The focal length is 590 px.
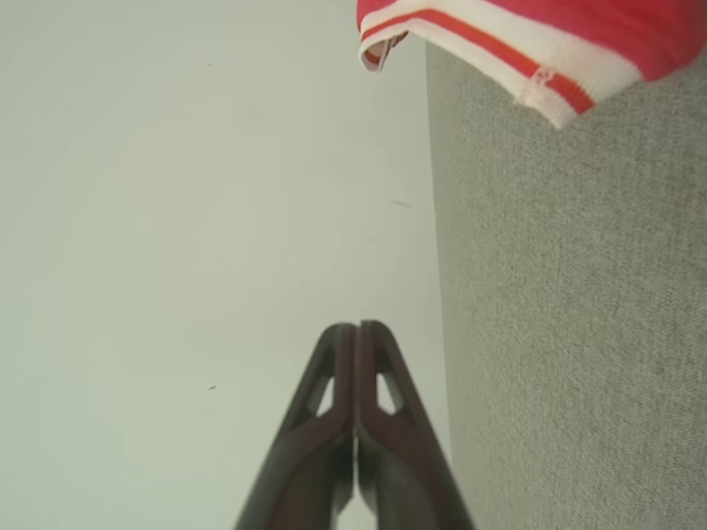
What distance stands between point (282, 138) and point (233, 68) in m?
0.071

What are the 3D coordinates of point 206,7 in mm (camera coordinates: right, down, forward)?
(-122, -214, 513)

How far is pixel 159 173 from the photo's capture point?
1.736ft

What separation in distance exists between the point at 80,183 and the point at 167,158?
0.080 metres

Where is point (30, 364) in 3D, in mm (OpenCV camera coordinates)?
(-297, 92, 537)

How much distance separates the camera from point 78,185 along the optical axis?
1.727ft

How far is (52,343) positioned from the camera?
21.20 inches

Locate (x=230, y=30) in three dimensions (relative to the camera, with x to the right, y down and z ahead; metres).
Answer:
(-0.103, -0.197, 0.517)

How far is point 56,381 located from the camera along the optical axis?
0.541 meters

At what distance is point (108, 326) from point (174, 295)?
0.227ft

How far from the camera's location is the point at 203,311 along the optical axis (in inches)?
21.23

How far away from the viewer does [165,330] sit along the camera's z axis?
542 mm

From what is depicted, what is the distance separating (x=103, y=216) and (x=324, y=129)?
21.0 centimetres

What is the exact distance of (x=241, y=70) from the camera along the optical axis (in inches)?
20.53

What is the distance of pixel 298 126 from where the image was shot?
0.522 m

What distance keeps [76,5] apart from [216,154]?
0.161 metres

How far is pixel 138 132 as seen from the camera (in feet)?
1.718

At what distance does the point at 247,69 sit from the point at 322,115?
0.245 ft
